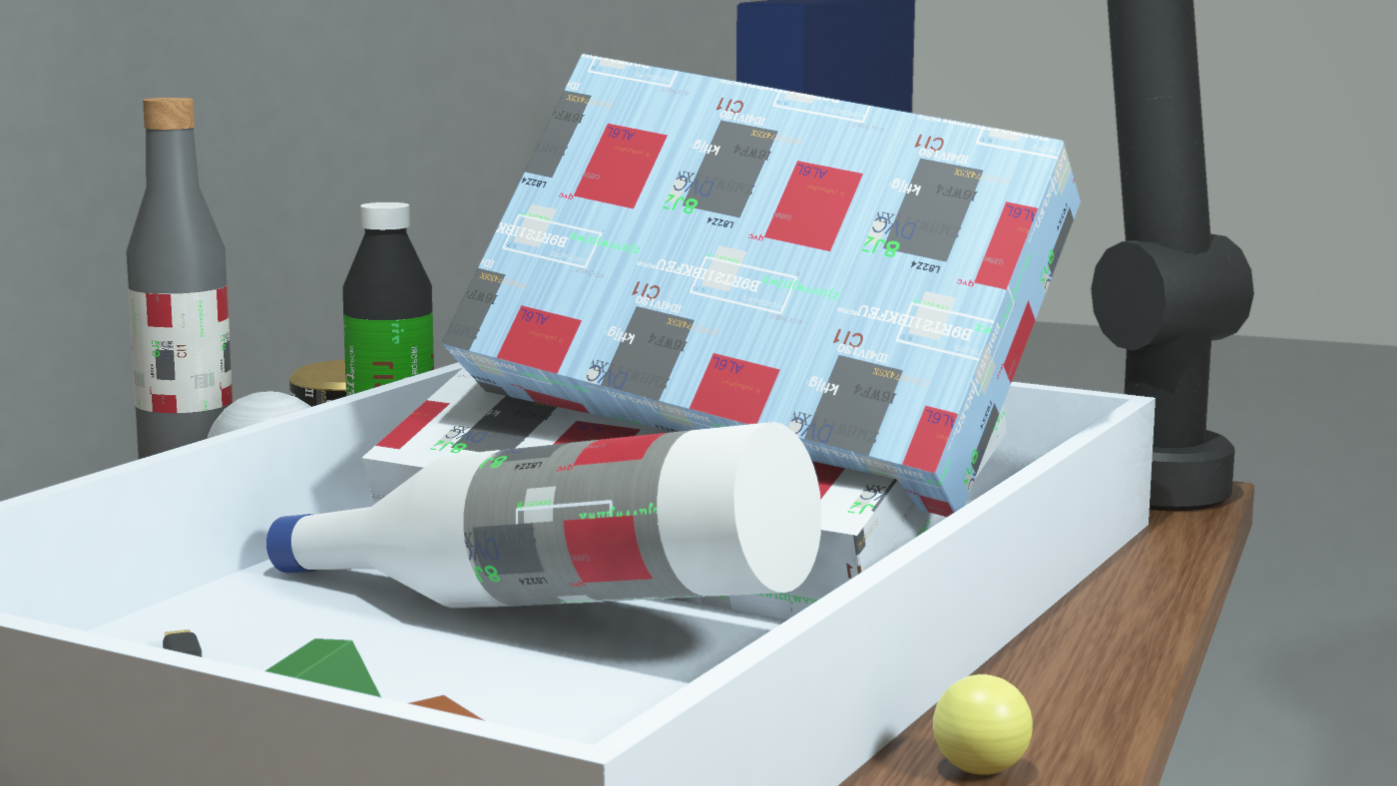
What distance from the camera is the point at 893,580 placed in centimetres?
83.6

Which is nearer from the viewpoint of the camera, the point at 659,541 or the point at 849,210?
the point at 659,541

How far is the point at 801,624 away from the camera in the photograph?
77.0 centimetres

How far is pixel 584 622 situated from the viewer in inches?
38.92

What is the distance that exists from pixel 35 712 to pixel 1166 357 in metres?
0.692

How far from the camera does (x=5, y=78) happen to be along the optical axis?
3445mm

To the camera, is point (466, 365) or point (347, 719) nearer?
point (347, 719)

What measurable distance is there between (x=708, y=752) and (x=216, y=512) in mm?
430

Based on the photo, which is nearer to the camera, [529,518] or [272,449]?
[529,518]

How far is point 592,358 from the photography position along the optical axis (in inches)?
41.00

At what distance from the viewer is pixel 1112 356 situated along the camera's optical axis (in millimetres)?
5153

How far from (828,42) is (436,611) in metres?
2.070

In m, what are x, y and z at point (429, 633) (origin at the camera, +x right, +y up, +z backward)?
(-0.129, -0.116, -0.972)

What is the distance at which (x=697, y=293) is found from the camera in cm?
103.9

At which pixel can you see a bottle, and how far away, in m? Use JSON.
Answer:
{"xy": [176, 291], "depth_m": 1.242}

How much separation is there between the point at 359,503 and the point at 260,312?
2.940m

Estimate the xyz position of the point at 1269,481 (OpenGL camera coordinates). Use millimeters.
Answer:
(1121, -173, -3975)

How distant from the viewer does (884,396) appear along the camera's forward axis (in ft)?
3.211
